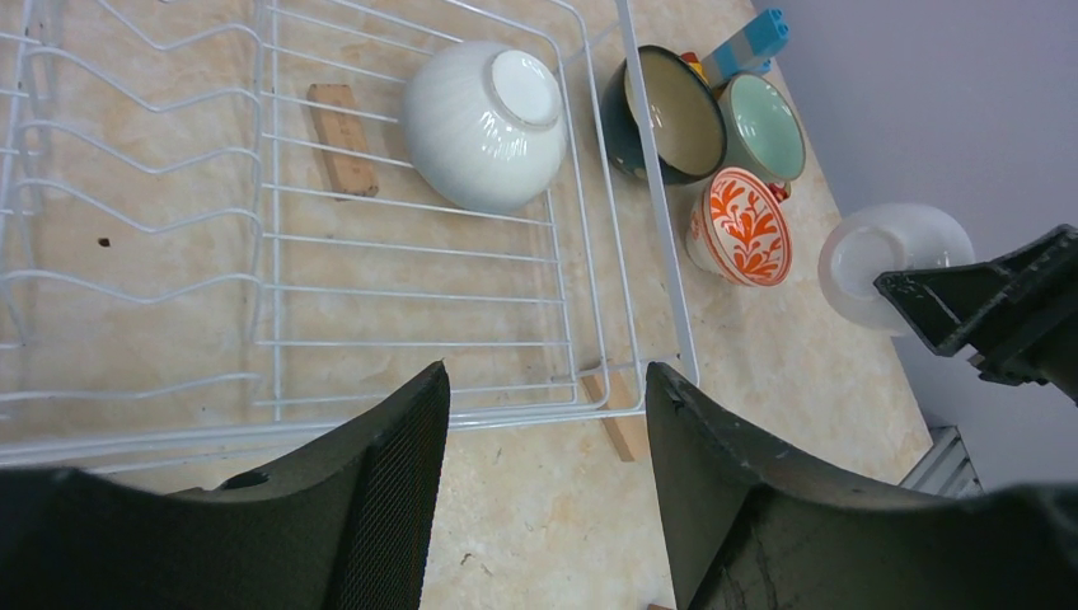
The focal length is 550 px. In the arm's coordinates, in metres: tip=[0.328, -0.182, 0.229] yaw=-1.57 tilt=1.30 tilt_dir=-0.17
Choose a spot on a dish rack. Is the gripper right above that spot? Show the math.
Dish rack: at (662, 242)
Spot straight below the gripper: (354, 453)
Offset right in the picture ≈ 0.145 m
Offset up in the picture ≈ 0.127 m
Picture right, in the arm's axes = (cos(yaw), sin(yaw)) = (cos(-1.57), sin(-1.57)) = (0.001, -1.000)
Picture up, in the arm's axes = (-sin(yaw), cos(yaw)) = (1.000, 0.001)
Move = offset right × picture right + offset up × picture up = 0.145 × (0.001, -1.000) + 0.127 × (1.000, 0.001) = (0.127, -0.145) m
Goal = tip + move = (0.328, -0.182) + (0.127, -0.145) = (0.455, -0.327) m
Length of the move = √(0.127² + (-0.145)²) = 0.193 m
Lined up (within 0.02 m)? 0.193 ≥ 0.02, so no
